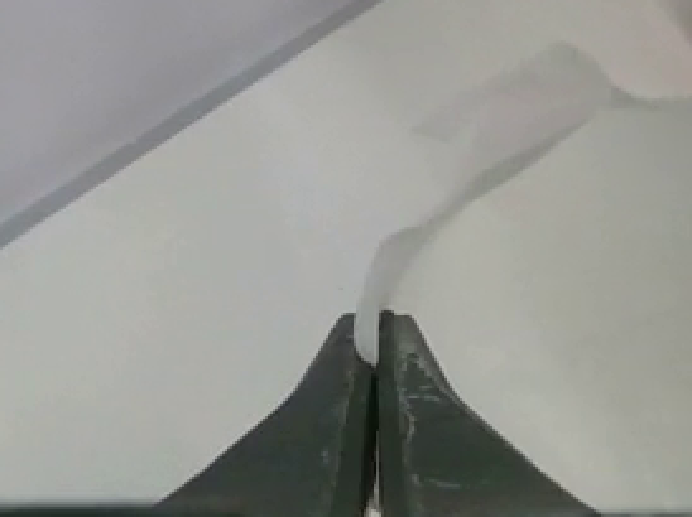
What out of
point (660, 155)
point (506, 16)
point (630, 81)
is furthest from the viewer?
point (506, 16)

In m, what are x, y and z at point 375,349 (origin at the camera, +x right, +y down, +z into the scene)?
(0.004, 0.012, 0.129)

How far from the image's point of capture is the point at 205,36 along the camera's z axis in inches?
26.88

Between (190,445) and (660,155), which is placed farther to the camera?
(190,445)

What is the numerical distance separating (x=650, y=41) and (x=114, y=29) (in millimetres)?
343

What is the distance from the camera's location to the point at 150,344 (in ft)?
2.150

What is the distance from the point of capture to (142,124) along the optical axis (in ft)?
2.390

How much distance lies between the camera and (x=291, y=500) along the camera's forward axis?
8.1 centimetres

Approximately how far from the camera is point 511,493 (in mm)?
84

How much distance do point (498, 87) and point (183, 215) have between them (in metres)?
0.233

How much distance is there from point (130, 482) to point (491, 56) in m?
0.355

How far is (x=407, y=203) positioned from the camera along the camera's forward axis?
0.622 m

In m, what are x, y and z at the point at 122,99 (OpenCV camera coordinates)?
(-0.158, -0.113, 0.701)

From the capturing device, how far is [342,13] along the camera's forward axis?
0.704 m

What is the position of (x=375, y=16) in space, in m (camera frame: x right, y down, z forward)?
(0.021, -0.172, 0.690)

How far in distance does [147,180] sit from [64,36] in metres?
0.122

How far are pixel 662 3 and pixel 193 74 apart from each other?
326 millimetres

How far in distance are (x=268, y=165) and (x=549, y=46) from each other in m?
0.203

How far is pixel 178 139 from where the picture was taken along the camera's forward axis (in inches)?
28.17

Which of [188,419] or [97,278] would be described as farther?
[97,278]

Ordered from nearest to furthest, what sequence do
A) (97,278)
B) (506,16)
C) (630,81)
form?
(630,81) < (506,16) < (97,278)

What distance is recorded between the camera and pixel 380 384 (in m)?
0.115
